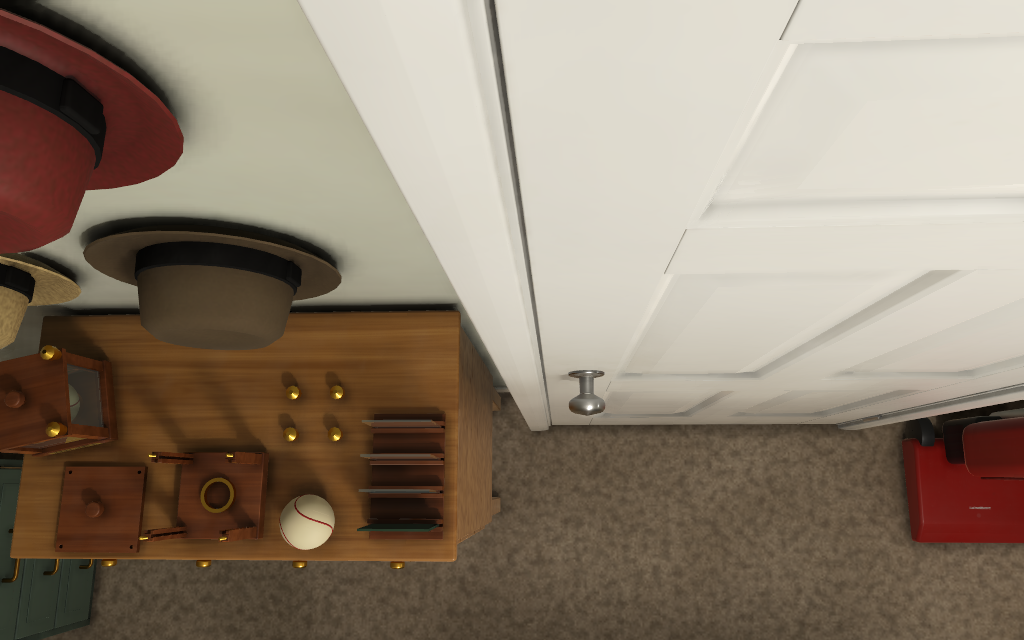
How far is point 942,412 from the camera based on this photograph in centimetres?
155.1

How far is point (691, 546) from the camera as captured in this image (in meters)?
2.016

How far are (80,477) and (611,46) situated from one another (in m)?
1.094

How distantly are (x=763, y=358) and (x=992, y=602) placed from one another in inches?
57.38

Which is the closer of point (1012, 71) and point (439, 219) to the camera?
point (1012, 71)

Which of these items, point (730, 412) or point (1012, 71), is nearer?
point (1012, 71)

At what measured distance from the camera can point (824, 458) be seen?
2044 millimetres

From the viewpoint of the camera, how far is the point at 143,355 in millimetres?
1127

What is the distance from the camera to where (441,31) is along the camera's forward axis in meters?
0.251

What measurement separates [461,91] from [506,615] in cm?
193.3

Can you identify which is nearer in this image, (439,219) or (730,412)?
(439,219)

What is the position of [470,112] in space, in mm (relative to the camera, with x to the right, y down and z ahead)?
(-17, -85, 306)

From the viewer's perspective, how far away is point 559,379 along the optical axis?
118.4cm

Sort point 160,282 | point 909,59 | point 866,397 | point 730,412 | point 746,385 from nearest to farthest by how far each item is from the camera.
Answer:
1. point 909,59
2. point 160,282
3. point 746,385
4. point 866,397
5. point 730,412

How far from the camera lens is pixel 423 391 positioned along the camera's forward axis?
108.8 cm

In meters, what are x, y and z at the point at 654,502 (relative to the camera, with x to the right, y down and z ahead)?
(0.391, 0.501, 2.047)

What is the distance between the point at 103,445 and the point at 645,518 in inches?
54.93

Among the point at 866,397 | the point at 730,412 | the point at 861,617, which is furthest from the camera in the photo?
the point at 861,617

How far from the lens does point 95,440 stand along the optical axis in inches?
42.63

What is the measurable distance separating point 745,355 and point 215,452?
2.468ft

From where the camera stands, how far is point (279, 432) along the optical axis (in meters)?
1.089

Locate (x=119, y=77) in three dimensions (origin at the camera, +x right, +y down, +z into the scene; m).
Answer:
(-0.250, -0.155, 0.476)

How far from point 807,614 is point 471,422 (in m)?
1.202
